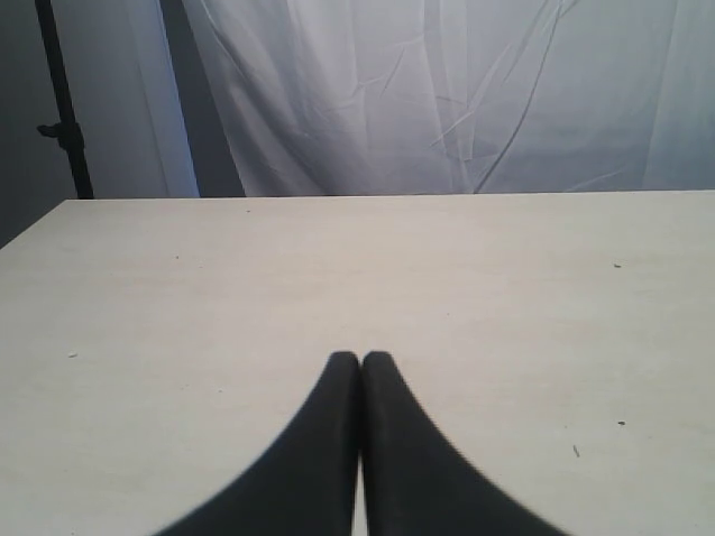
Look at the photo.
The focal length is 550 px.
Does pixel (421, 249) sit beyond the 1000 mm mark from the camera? No.
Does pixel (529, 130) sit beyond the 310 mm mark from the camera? Yes.
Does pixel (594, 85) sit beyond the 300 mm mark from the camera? Yes.
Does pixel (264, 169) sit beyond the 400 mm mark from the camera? Yes.
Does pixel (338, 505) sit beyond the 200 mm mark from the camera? No.
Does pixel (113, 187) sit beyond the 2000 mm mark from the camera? No.
